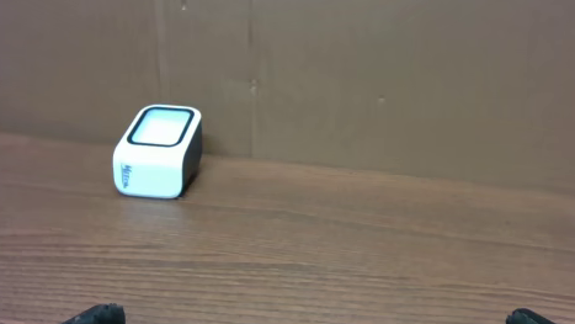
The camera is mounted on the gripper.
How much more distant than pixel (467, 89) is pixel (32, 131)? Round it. Approximately 17 centimetres
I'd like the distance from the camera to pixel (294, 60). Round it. Approximately 59 centimetres
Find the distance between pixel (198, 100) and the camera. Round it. Approximately 64 centimetres
